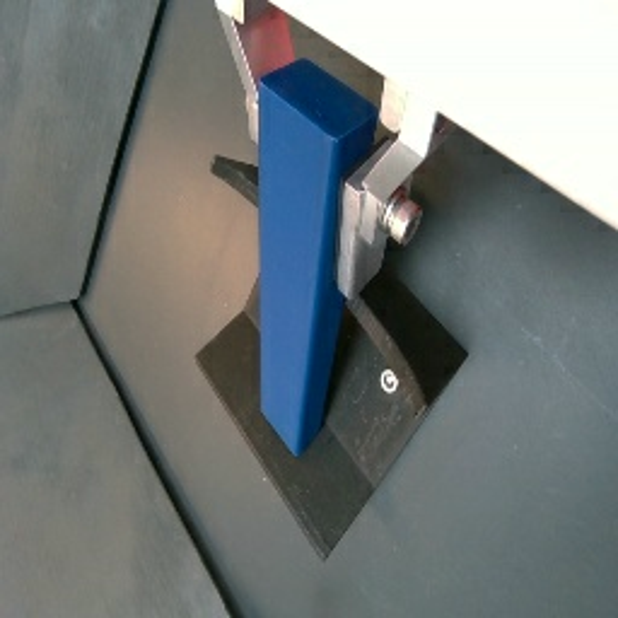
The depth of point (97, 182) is 330 mm.
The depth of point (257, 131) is 137 mm.
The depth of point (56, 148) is 316 mm.
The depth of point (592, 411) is 161 mm.
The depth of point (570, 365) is 164 mm.
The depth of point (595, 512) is 163 mm.
